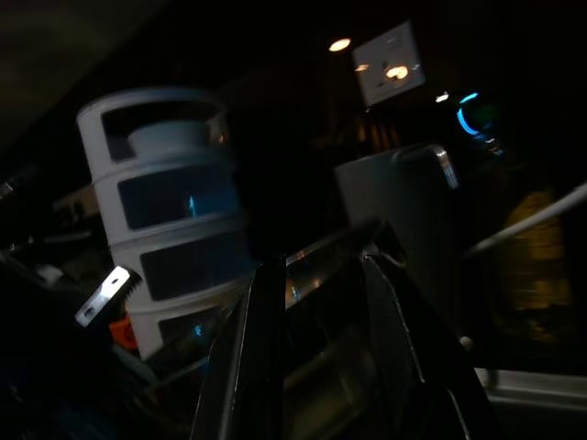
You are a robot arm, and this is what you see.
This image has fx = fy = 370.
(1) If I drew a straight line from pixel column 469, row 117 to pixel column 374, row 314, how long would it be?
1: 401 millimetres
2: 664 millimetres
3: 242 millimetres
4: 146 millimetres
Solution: 1
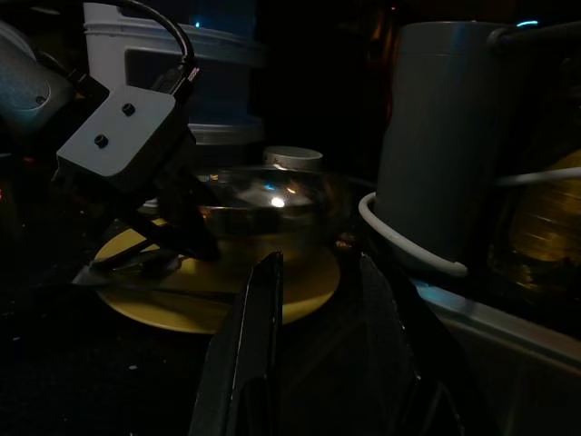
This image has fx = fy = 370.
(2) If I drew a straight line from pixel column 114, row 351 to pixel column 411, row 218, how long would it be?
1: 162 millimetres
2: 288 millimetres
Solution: 2
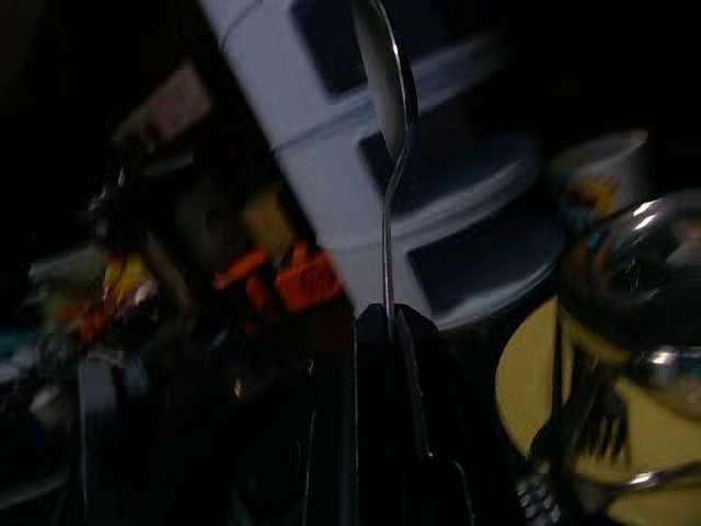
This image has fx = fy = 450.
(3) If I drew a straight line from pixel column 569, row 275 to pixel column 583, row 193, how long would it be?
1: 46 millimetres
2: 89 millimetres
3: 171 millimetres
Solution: 3
